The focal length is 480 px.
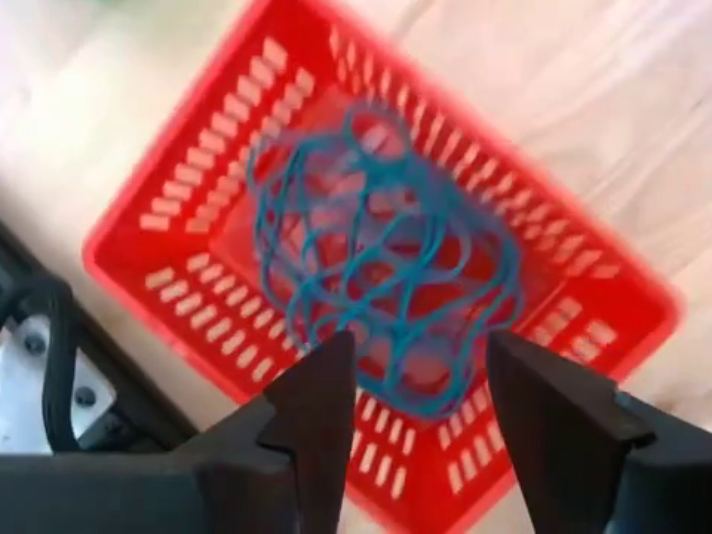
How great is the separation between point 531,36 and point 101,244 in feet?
0.549

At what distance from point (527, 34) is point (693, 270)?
0.364 feet

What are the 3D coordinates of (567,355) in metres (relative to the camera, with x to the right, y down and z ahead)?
(0.070, 0.029, 0.157)

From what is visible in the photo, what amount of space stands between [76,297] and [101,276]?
0.261 ft

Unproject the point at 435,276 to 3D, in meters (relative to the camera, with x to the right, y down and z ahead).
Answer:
(0.031, 0.004, 0.188)

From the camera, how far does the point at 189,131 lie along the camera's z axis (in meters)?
0.149

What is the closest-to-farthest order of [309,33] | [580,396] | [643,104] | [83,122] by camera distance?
[580,396] < [309,33] < [643,104] < [83,122]

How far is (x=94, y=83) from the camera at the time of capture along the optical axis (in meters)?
0.200

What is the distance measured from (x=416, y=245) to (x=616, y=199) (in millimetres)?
79

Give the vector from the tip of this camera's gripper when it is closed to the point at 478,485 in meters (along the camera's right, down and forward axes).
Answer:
(0.024, 0.048, 0.038)

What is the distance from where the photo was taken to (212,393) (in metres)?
0.218

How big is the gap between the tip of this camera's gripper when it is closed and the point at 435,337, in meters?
0.085

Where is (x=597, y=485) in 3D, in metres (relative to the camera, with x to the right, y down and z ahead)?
(0.032, 0.029, 0.062)

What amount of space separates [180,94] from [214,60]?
65 mm

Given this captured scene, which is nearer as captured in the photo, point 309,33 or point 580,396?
point 580,396

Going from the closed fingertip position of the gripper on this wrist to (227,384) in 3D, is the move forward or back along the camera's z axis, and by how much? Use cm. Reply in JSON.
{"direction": "forward", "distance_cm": 4.4}

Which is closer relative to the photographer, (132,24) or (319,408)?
(319,408)

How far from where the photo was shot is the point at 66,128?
0.204 meters

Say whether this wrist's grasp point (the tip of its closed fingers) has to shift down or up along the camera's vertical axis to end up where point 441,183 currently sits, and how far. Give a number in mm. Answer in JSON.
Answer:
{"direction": "up", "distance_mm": 52}

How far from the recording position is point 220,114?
0.155 m

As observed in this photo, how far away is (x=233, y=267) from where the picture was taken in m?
0.201

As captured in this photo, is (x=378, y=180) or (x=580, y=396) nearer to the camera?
(x=580, y=396)

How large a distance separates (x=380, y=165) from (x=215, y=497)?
6.32 inches

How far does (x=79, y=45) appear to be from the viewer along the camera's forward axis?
0.198 meters

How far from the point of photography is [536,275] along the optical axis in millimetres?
185

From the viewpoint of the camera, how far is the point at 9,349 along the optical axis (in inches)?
7.94

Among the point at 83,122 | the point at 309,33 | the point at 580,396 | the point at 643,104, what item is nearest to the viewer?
the point at 580,396
